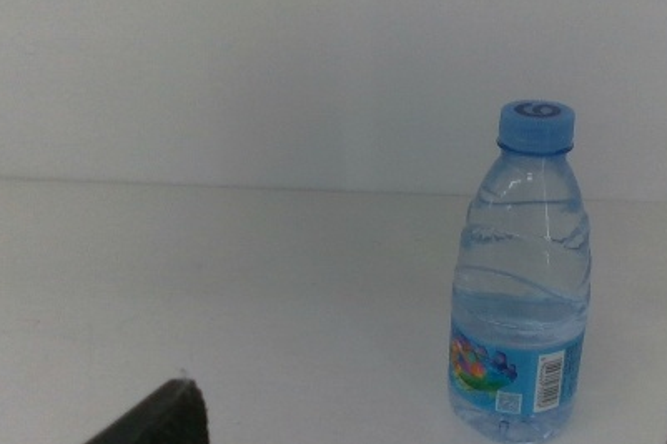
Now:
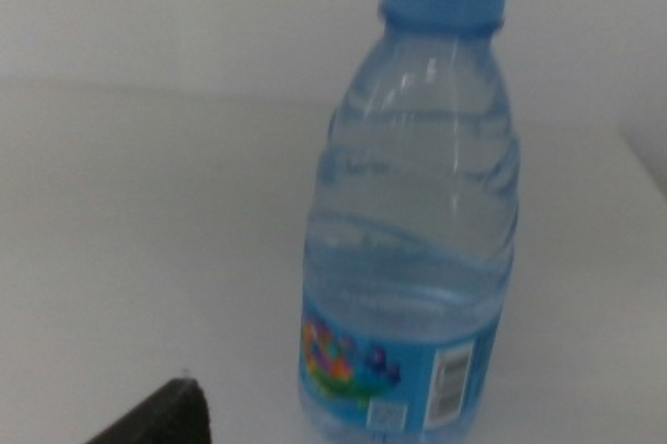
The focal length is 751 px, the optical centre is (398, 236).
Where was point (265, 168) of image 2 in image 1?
[408, 244]
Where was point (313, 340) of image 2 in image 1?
[459, 351]
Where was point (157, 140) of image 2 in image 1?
[327, 226]
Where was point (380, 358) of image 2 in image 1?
[502, 360]
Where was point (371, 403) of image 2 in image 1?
[498, 393]
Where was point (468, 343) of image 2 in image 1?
[561, 351]
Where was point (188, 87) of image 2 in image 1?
[345, 185]
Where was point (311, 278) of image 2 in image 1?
[456, 310]
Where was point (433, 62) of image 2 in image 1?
[530, 173]
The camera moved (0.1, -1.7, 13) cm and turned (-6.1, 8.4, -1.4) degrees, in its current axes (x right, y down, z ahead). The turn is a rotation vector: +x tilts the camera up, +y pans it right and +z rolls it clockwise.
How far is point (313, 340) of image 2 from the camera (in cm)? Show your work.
In image 1: (459, 351)
Lens distortion: small
Corrected for the turn = (459, 351) rotated by (6.1, -8.4, 1.4) degrees = (347, 270)
Parallax in y = 270 − 340 = -70 px
Pixels from centre = 270 − 236 = 34 px
Depth = (focal length × move down − pixels from centre × move ahead) / parallax = (751 × (-1.7) − 34 × 13) / (-70) = (-1276.7 − 442) / (-70) = -1718.7 / (-70) = 24.6 cm
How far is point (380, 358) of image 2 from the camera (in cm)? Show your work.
In image 1: (502, 360)
Lens distortion: small
Corrected for the turn = (502, 360) rotated by (6.1, -8.4, 1.4) degrees = (389, 279)
Parallax in y = 279 − 358 = -79 px
Pixels from centre = 279 − 236 = 43 px
Depth = (focal length × move down − pixels from centre × move ahead) / parallax = (751 × (-1.7) − 43 × 13) / (-79) = (-1276.7 − 559) / (-79) = -1835.7 / (-79) = 23.2 cm
